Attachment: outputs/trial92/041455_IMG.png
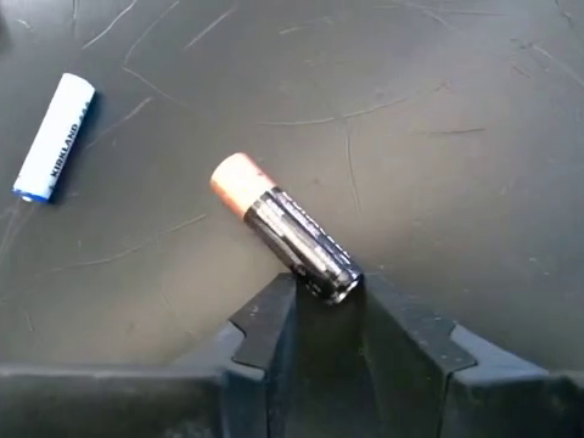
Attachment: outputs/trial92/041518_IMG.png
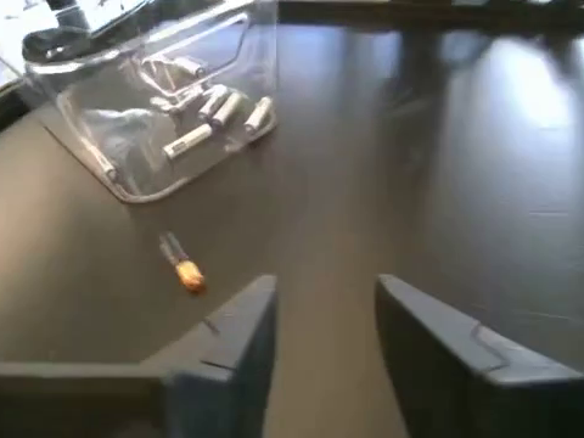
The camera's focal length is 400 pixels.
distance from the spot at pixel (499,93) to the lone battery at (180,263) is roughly 0.302 m
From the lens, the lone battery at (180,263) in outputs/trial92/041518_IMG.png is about 0.239 m away.
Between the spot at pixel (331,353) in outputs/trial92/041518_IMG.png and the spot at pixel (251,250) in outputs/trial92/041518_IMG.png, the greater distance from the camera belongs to the spot at pixel (251,250) in outputs/trial92/041518_IMG.png.
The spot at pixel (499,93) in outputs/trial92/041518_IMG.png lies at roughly 0.346 m from the camera.
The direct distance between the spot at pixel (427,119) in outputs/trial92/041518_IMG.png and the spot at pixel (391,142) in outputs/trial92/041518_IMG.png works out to 0.044 m.
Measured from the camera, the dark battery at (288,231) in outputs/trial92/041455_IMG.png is 0.104 m away.
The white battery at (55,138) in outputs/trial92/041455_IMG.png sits 0.120 m from the camera.
